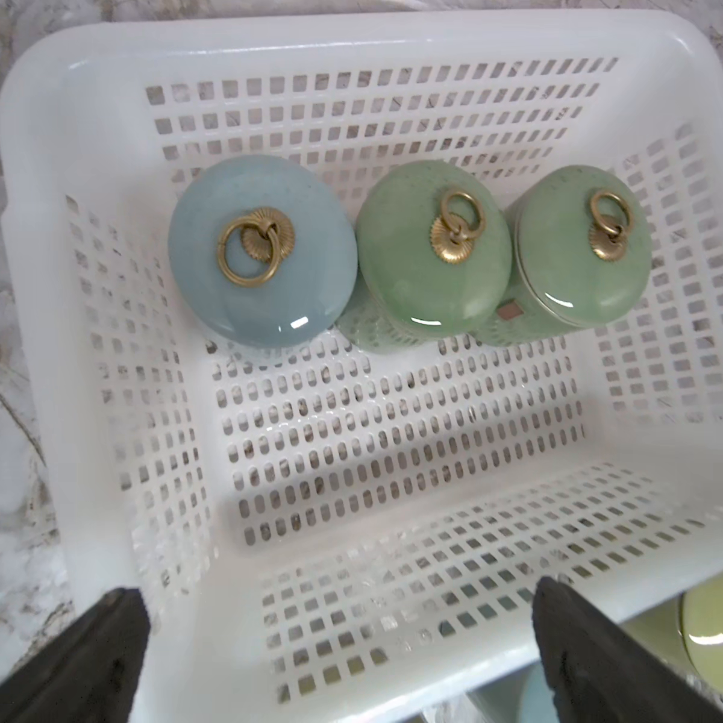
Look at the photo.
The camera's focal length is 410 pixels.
Input: If the gripper were directly over the yellow-green canister at x=433, y=237 but should be over the blue tea canister at x=264, y=262, which way should it shift to correct the error, right or left?
Output: Left.
Input: After img = np.flipud(img), which side of the blue tea canister at x=264, y=262 is the yellow-green canister at x=433, y=237 on, left or right?
Output: Right.
